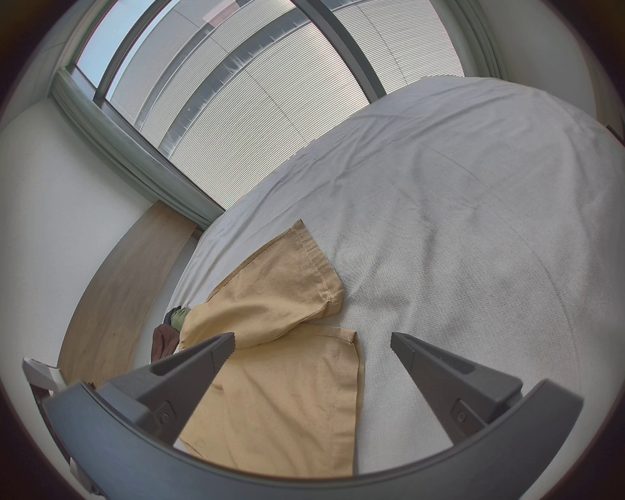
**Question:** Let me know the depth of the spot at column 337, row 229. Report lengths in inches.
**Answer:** The camera is 11.1 inches from the spot at column 337, row 229.

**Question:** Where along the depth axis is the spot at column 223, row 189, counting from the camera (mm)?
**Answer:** 1151 millimeters or so.

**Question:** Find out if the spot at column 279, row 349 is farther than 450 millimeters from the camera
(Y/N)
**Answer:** N

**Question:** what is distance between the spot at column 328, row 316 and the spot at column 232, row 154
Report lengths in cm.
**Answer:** It's about 121.4 centimeters.

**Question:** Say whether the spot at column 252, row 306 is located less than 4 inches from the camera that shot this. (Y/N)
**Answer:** N

